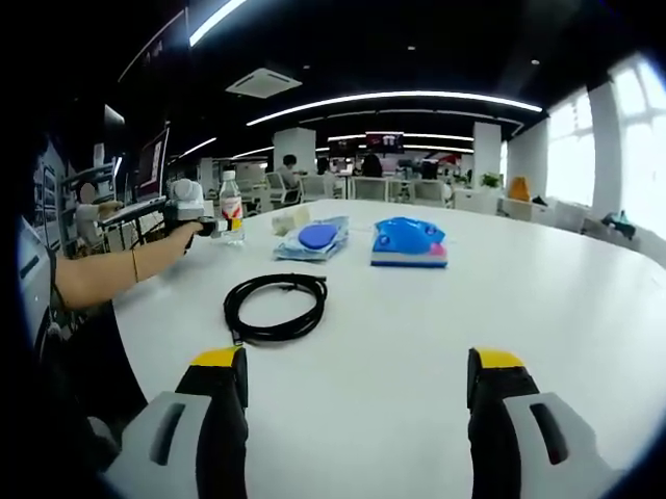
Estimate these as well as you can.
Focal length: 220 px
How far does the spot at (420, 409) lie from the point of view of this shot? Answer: 0.126 metres.
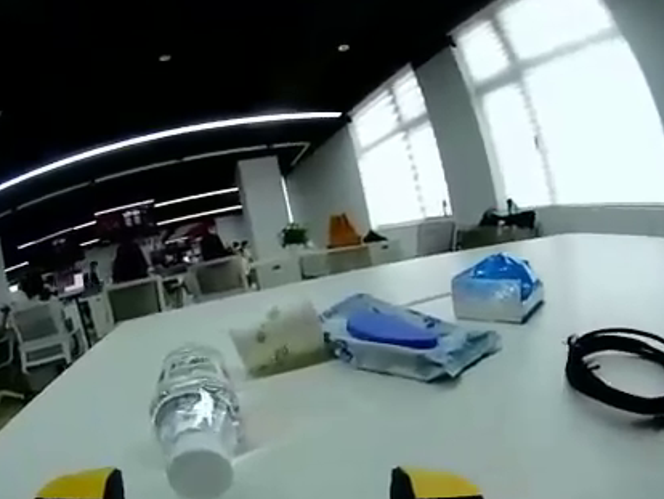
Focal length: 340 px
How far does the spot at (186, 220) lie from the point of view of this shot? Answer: 5.398 metres.
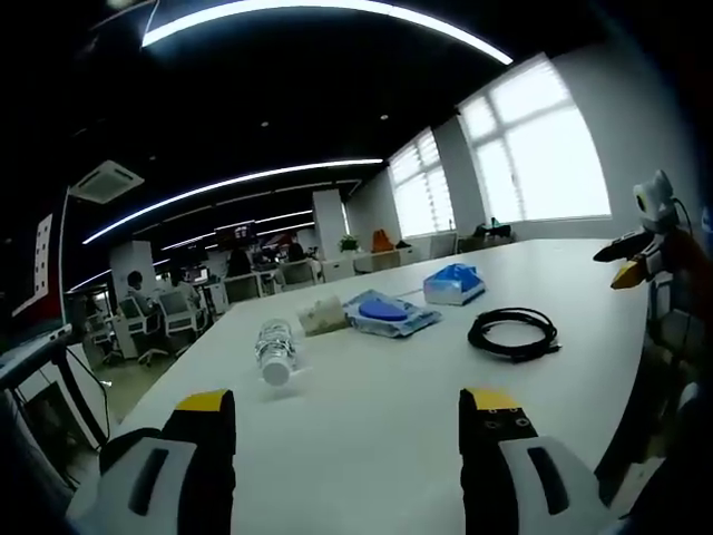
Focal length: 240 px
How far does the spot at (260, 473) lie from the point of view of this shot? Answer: 0.128 metres.
